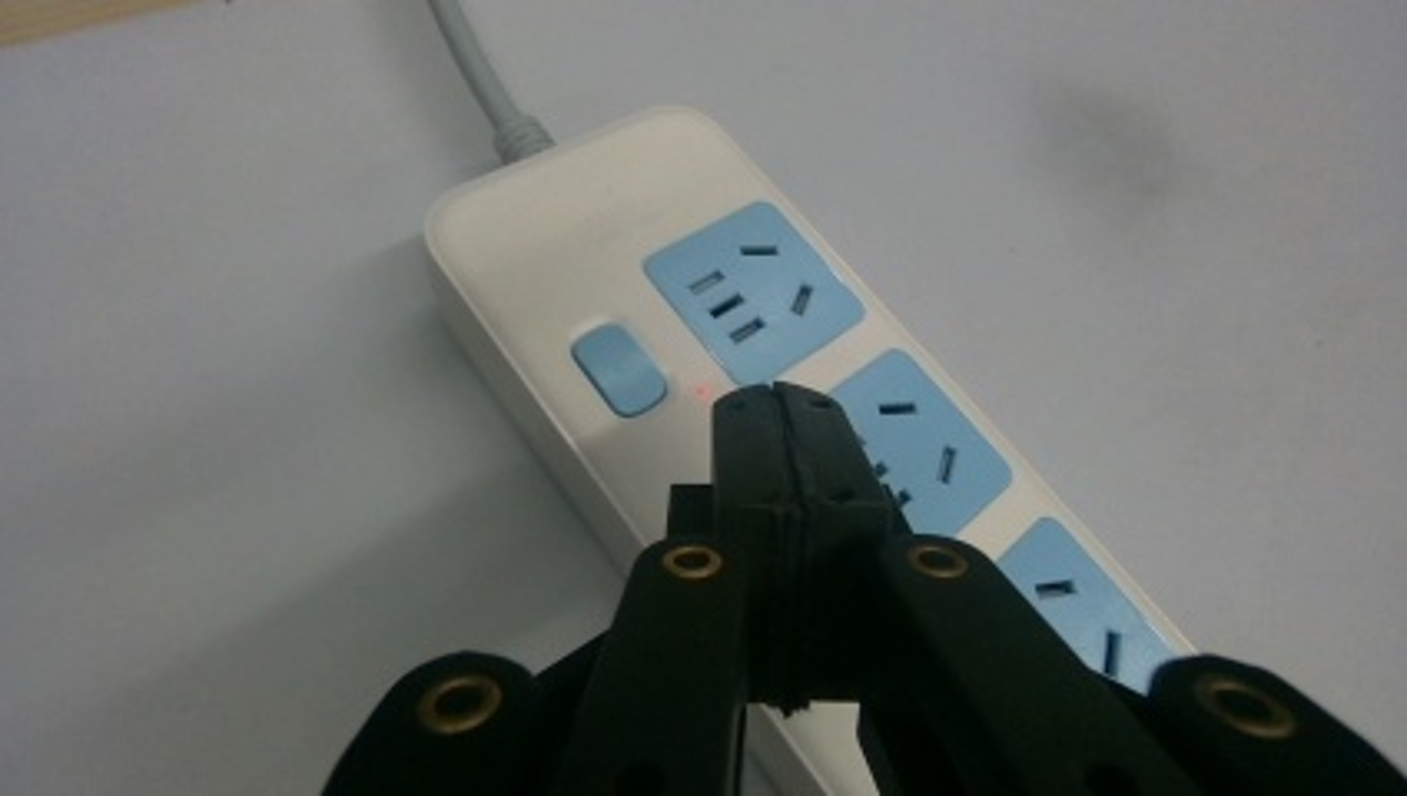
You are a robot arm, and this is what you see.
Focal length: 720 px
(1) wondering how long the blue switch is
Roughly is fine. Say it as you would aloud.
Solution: Two centimetres
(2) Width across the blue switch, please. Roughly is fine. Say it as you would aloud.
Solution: One centimetre
